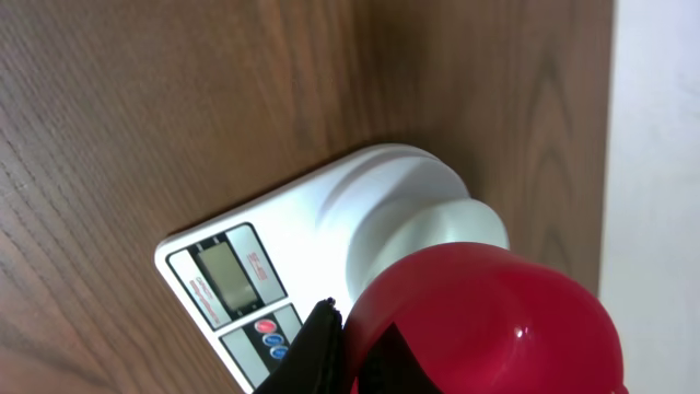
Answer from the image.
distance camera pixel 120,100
~191 millimetres

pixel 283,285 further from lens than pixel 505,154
no

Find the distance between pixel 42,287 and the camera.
~202 millimetres

